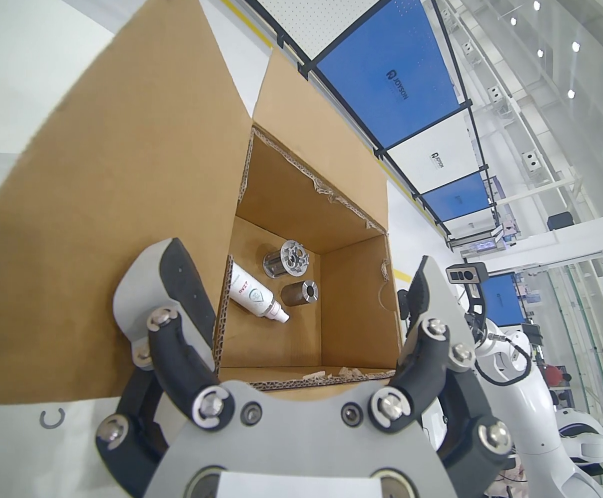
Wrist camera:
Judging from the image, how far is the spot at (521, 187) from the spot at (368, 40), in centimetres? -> around 522.3 centimetres
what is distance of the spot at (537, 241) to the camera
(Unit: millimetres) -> around 4554 millimetres
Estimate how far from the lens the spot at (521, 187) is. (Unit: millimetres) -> around 4918 millimetres
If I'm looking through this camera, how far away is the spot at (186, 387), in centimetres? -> around 6.5 centimetres
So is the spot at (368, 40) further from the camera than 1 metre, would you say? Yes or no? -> yes
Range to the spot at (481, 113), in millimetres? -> around 4918 millimetres
